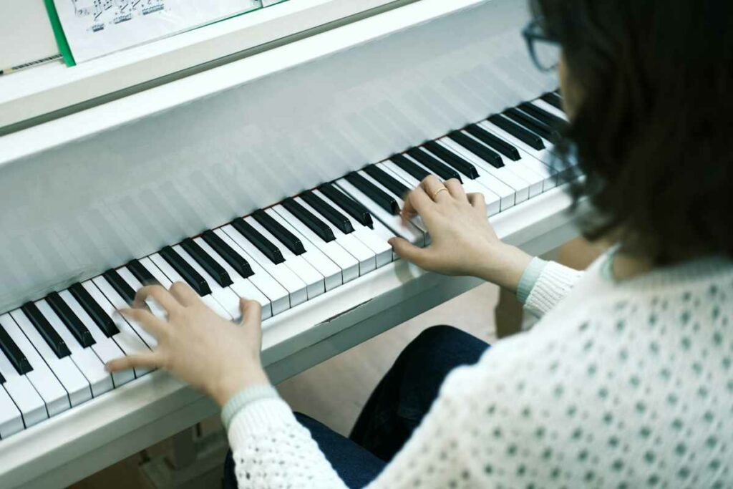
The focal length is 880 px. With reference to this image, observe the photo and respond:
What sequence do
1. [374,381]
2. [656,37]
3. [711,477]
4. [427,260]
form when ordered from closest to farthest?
1. [656,37]
2. [711,477]
3. [427,260]
4. [374,381]

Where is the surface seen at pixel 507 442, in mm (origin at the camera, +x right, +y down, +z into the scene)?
(121, 169, 754)

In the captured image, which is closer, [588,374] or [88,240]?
[588,374]

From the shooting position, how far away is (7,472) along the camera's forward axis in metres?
1.12

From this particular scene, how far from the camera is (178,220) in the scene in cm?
140

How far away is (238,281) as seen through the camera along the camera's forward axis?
4.38 ft

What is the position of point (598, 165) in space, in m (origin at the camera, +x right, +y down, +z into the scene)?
(0.20, -0.07, 0.76)

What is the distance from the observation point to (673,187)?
700 mm

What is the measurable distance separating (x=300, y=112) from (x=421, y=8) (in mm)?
283

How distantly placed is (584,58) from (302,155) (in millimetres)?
814

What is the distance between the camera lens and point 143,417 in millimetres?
1213

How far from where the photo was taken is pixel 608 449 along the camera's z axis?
2.47 ft

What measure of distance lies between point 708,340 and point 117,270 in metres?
0.93

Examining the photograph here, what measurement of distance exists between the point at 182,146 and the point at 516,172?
1.95ft

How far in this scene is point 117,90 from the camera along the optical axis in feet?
4.18

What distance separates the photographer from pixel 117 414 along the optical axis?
1.19 metres

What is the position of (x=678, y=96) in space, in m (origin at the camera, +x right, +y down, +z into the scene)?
(0.24, -0.11, 0.66)

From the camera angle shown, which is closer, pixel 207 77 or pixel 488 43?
pixel 207 77

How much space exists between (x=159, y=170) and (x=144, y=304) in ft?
0.67

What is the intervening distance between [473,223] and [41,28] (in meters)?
0.70

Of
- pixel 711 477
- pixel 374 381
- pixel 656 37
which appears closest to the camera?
pixel 656 37

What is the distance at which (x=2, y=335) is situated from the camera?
1.25 m

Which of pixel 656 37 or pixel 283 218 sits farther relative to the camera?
pixel 283 218
